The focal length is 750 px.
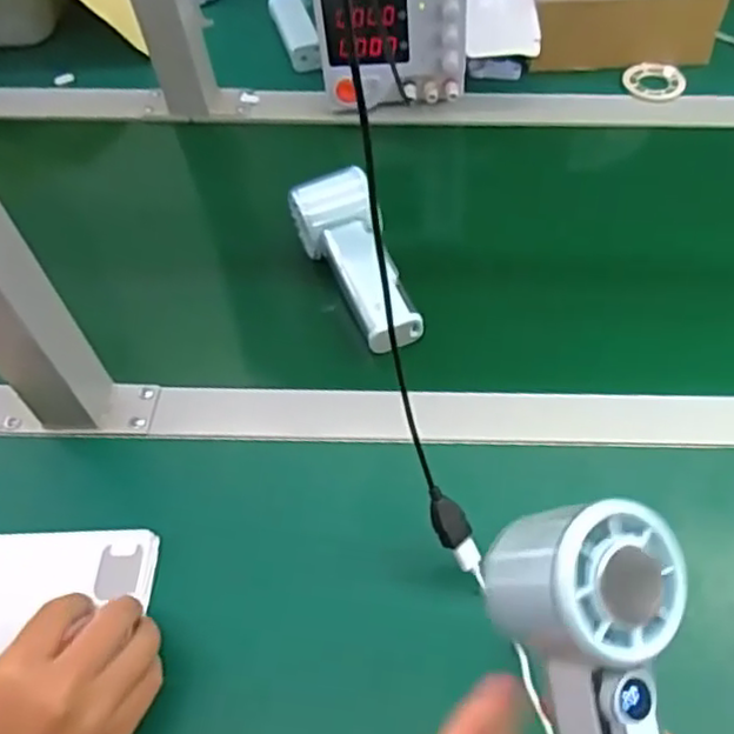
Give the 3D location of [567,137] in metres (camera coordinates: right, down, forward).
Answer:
(0.235, -0.267, 0.869)

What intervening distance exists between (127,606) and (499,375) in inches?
26.31

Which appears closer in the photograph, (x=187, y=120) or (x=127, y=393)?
(x=127, y=393)

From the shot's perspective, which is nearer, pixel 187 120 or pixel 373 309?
pixel 373 309

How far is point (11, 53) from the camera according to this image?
0.83 m

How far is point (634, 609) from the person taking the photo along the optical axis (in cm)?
25.2

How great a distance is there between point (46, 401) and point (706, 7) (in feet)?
2.19

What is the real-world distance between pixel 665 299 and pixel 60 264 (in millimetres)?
942

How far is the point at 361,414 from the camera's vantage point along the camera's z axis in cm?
51.6

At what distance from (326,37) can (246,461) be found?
0.38 metres

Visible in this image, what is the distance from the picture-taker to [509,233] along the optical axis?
934mm

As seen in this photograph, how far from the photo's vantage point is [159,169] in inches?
48.70

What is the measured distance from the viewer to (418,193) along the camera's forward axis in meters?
0.79

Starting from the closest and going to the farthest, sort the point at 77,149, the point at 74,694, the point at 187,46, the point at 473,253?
the point at 74,694 < the point at 187,46 < the point at 473,253 < the point at 77,149

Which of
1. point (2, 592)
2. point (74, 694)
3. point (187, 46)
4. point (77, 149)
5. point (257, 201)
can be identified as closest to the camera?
point (74, 694)

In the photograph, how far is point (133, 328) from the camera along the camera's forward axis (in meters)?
1.41

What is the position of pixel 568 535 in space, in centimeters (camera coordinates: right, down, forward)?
(7.0, 5.9, 25.2)

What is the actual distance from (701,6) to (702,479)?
1.619 ft

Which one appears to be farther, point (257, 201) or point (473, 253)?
point (473, 253)

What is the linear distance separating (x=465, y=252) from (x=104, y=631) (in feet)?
2.24

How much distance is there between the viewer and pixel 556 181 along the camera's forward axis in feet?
2.93

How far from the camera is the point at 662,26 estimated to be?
2.326 ft

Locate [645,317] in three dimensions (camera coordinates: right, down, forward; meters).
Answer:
(0.343, -0.062, 0.898)
